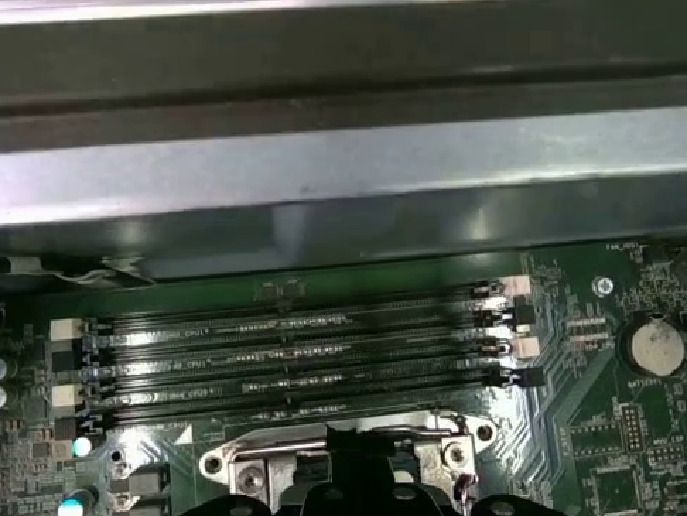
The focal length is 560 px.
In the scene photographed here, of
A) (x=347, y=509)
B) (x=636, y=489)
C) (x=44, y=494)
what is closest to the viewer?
(x=347, y=509)

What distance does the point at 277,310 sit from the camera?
0.199m

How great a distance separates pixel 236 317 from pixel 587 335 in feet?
0.425

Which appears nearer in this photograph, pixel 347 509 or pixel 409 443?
pixel 347 509

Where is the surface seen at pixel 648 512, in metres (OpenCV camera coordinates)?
(0.110, 0.092, 0.206)

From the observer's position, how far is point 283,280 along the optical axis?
0.660 feet

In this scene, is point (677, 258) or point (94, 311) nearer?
point (94, 311)

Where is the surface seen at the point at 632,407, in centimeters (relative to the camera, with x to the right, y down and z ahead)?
(10.6, 5.5, 21.0)

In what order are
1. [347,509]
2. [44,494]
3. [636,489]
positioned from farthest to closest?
[636,489] → [44,494] → [347,509]

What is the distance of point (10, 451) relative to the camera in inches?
7.32

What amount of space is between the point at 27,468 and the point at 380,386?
0.123m

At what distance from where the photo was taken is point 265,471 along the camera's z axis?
18.8 cm

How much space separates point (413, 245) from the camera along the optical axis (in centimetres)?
18.0

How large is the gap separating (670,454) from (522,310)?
0.083 meters

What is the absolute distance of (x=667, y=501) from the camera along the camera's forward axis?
20.7 cm

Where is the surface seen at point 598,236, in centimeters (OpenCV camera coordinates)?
(9.4, -0.8, 20.9)

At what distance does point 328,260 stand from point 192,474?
0.087 meters

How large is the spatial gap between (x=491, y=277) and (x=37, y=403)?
0.166 metres

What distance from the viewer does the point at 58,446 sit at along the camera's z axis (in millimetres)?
187

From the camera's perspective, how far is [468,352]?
0.666ft

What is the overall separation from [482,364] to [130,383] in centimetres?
12.3

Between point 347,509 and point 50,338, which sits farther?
point 50,338

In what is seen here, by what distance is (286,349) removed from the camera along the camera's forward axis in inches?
7.78
